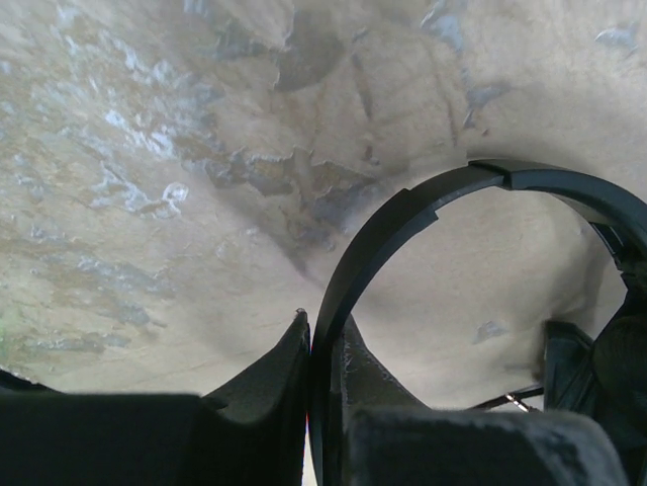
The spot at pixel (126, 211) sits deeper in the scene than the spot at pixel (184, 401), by 9.1 centimetres.
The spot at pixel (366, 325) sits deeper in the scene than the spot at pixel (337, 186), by 5.3 centimetres.
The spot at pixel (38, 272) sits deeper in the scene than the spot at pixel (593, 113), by 2.1 centimetres.
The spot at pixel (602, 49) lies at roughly 11.0 centimetres from the camera.
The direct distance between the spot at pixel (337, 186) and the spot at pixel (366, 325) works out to 7.6 centimetres.
